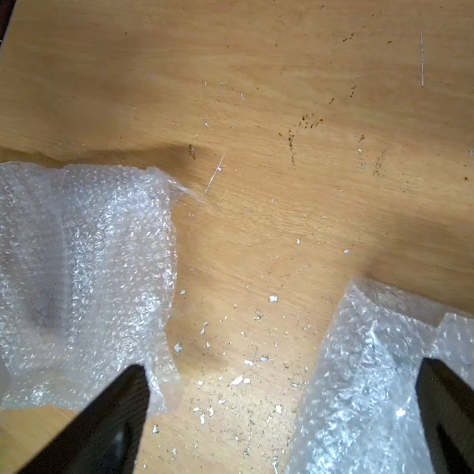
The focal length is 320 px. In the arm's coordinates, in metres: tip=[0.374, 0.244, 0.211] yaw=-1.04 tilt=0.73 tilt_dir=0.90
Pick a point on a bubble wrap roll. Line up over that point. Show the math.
Bubble wrap roll: at (57, 241)
Spot straight below the gripper: (332, 322)
Gap right in the image ≈ -0.327 m
Gap up in the image ≈ 0.062 m
Image right, in the arm's axes = (cos(yaw), sin(yaw)) = (cos(-1.04), sin(-1.04)) = (0.506, -0.862)
Image up, in the arm's axes = (-sin(yaw), cos(yaw)) = (0.862, 0.506)
Move = gap right * image right + gap up * image up = -0.327 * (0.506, -0.862) + 0.062 * (0.862, 0.506) = (-0.112, 0.313) m
New position = tip + move = (0.374, 0.244) + (-0.112, 0.313) = (0.262, 0.557) m
Length of the move = sqrt((-0.112)^2 + 0.313^2) = 0.332 m
Lined up to begin with (within 0.02 m)? 0.332 >= 0.02, so no
